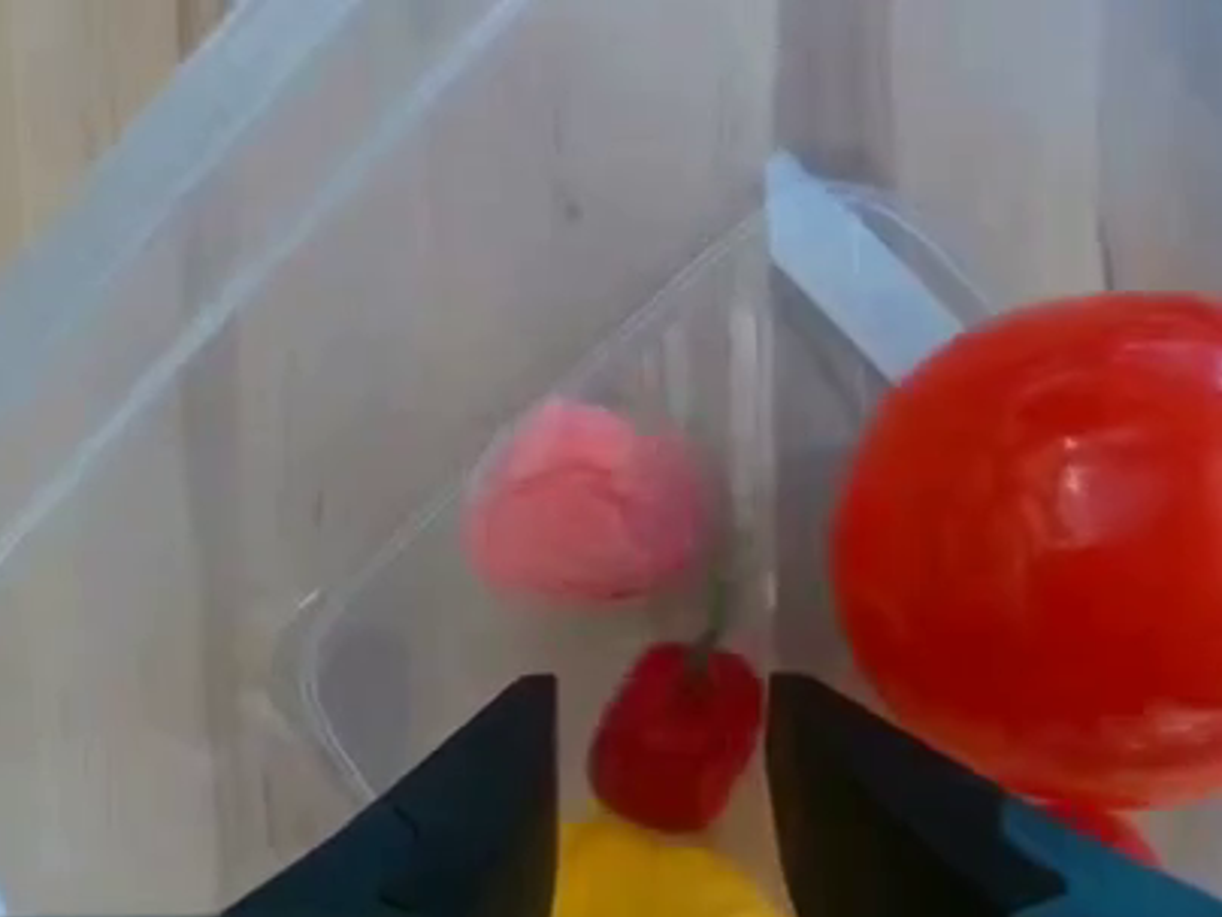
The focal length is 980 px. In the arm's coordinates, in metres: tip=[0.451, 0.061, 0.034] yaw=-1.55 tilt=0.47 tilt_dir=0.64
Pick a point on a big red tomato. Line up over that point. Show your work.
Big red tomato: pixel (1123, 546)
Going straight down, the gripper lands at: (690, 701)
Offset right in the image ≈ 0.044 m
Offset up in the image ≈ 0.019 m
Image right, in the arm's axes = (cos(yaw), sin(yaw)) = (cos(-1.55), sin(-1.55)) = (0.021, -1.000)
Image up, in the arm's axes = (-sin(yaw), cos(yaw)) = (1.000, 0.021)
Move = offset right × image right + offset up × image up = 0.044 × (0.021, -1.000) + 0.019 × (1.000, 0.021) = (0.020, -0.044) m
New position = tip + move = (0.451, 0.061) + (0.020, -0.044) = (0.471, 0.017) m
Distance to move = √(0.020² + (-0.044)²) = 0.048 m
Already lined up (within 0.02 m)? 0.048 ≥ 0.02, so no
